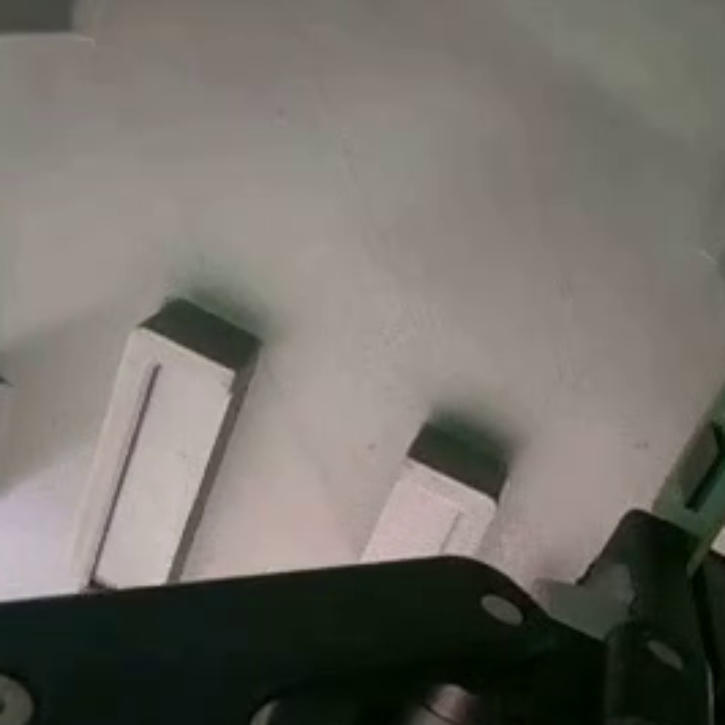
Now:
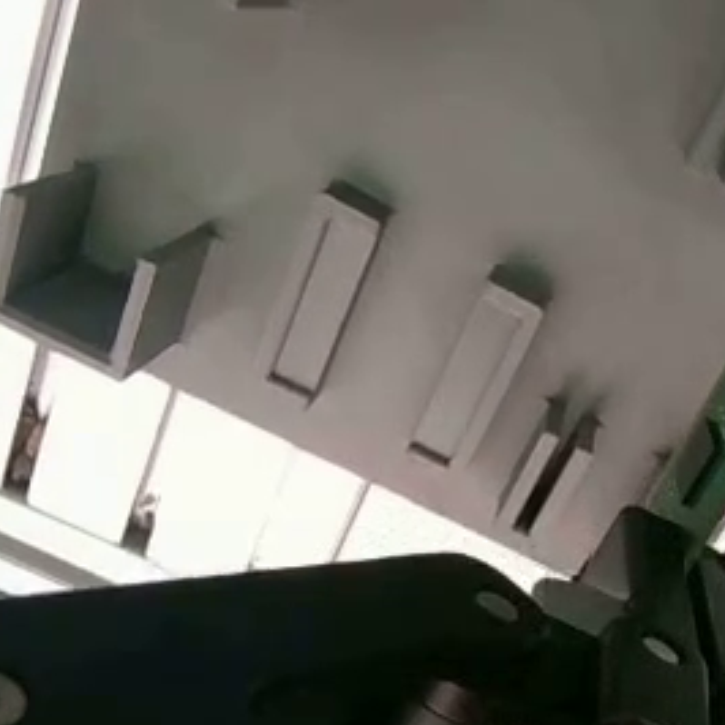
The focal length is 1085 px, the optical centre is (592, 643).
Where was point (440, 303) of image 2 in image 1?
[343, 479]
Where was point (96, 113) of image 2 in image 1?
out of view
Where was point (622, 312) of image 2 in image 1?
[622, 490]
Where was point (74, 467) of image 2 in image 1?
out of view
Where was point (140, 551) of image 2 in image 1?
out of view
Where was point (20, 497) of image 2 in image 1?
out of view
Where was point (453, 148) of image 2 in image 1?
[352, 251]
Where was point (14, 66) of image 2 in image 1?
out of view
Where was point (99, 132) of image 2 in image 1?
out of view
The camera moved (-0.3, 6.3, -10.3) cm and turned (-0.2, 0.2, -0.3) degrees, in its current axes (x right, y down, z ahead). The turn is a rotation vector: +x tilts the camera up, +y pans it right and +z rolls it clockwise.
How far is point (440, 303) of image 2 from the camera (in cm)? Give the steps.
In image 1: (343, 479)
Lens distortion: small
Without the rotation = (343, 479) rotated by (0.2, -0.2, 0.3) degrees = (340, 474)
Disparity in y = 474 − 303 = 171 px
Pixels from centre = 474 − 643 = -169 px
Depth = (focal length × move down − pixels from centre × move ahead) ÷ disparity = (1085 × 6.3 − (-169) × (-10.3)) ÷ 171 = (6835.5 − 1740.7) ÷ 171 = 5094.8 ÷ 171 = 29.8 cm
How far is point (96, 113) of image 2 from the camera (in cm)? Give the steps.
In image 1: out of view, so can't triangulate
Estimated depth ≈ 27.6 cm
